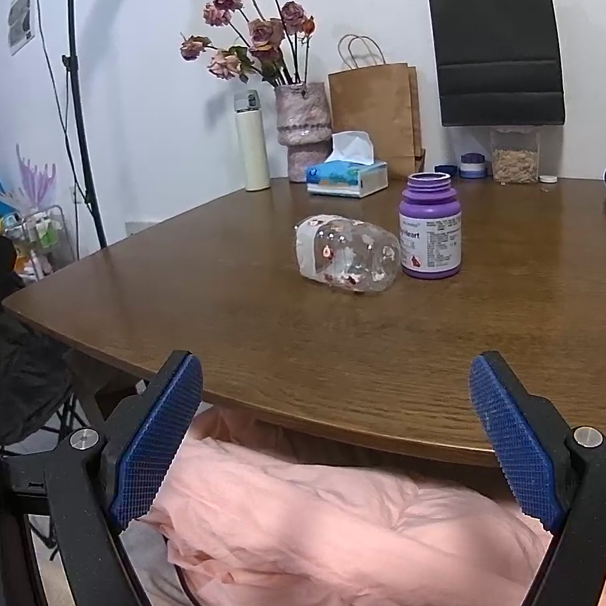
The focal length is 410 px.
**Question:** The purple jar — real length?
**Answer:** 0.102 metres.

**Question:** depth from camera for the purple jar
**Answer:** 0.378 metres.

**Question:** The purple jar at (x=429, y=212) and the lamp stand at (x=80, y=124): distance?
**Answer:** 1.013 metres.

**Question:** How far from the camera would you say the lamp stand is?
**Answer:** 0.940 metres.

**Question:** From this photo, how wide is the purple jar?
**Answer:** 0.060 metres.

